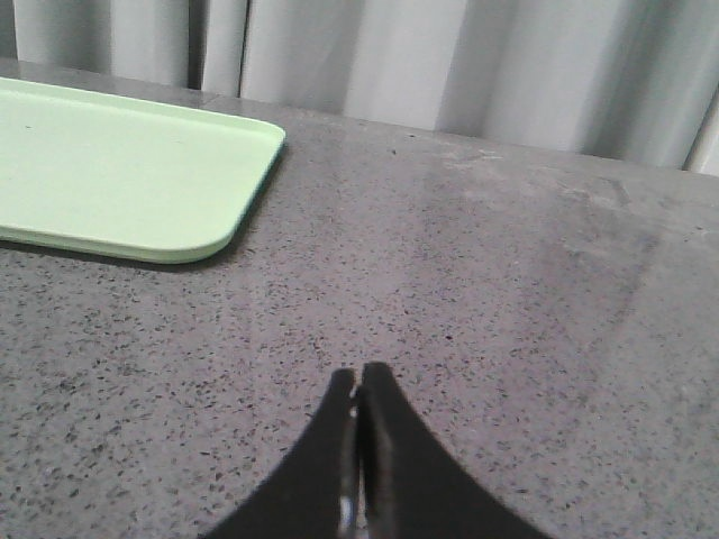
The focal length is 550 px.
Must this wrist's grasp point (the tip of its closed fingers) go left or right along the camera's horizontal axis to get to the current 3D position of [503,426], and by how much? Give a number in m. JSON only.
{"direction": "right", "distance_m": 0.057}

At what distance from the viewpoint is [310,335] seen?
25.8cm

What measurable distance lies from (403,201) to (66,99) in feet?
1.080

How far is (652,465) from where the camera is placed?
0.218 m

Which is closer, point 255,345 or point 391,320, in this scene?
point 255,345

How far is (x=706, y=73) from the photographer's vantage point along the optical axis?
594mm

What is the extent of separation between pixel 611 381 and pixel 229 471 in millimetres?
180

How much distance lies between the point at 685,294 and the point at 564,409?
17.3 cm

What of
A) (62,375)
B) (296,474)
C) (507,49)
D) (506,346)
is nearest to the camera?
(296,474)

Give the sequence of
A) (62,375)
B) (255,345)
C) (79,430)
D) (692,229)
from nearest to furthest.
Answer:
1. (79,430)
2. (62,375)
3. (255,345)
4. (692,229)

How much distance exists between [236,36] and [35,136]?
0.866 feet

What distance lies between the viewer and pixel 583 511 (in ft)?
0.636

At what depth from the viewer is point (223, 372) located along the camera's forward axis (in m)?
0.228

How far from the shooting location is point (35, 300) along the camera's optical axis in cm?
25.2

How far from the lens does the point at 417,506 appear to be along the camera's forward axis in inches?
2.61

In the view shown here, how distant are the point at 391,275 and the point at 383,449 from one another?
24.1 centimetres

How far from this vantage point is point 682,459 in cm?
22.3

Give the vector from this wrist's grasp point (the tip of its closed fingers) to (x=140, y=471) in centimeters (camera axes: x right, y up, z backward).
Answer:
(-7.3, -3.8, -6.5)

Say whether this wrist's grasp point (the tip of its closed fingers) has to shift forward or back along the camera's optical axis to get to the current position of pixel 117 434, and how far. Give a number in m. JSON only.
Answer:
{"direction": "forward", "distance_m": 0.076}

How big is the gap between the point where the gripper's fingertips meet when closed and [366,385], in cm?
1.7

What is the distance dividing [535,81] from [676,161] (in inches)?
7.68

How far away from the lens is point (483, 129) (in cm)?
63.9

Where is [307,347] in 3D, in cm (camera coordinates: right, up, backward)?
(-2.2, -4.1, -25.0)

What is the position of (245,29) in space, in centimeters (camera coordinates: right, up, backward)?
(-12.1, 24.9, -61.1)

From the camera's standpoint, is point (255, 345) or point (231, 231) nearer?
point (255, 345)

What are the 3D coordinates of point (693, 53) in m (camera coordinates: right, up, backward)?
(0.356, 0.215, -0.589)
